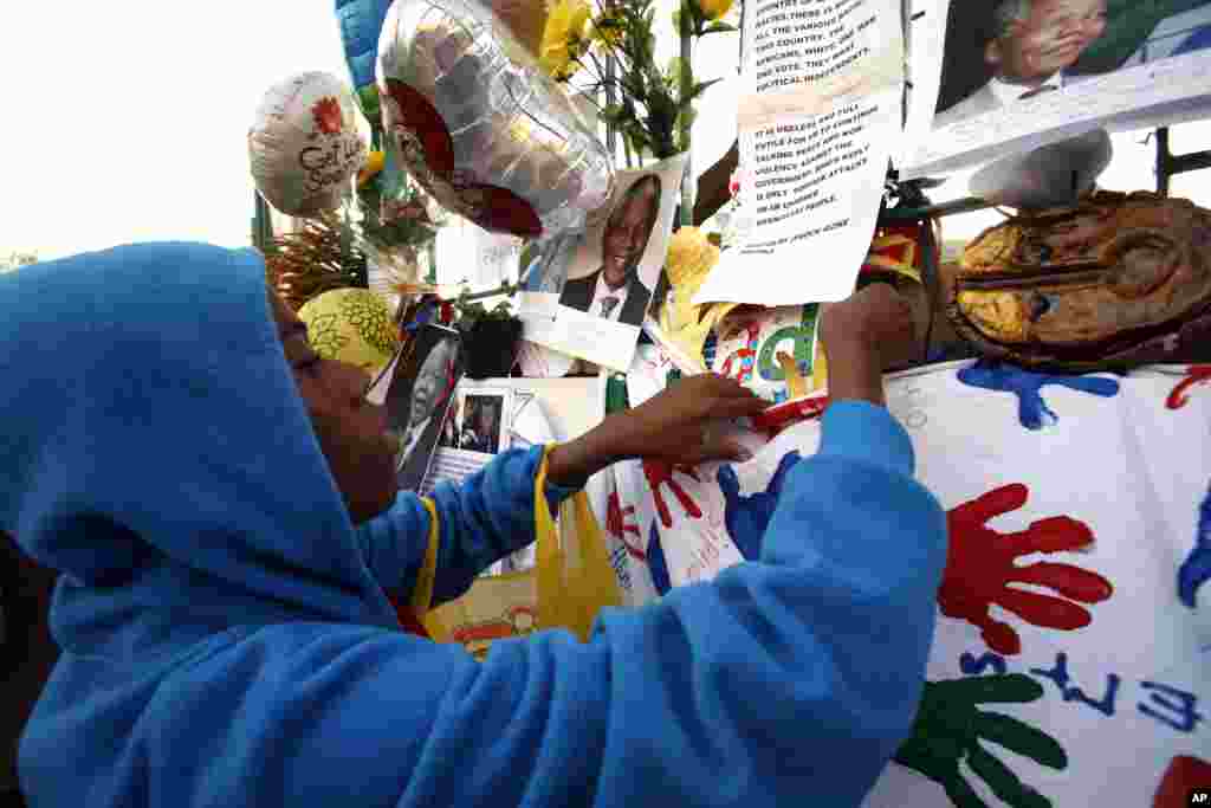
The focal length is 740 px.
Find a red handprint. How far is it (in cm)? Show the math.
Location: (999, 569)
Edges: (951, 542), (1103, 600)
Apparent size = √((1103 - 951)² + (600 - 542)²) = 163 px
Real size ≈ 15.9 cm
Depth = focal length × real size / apparent size = 740 × 15.9 / 163 = 72.2 cm
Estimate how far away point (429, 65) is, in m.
1.030
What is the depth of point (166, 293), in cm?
62.0
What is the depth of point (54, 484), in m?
0.598
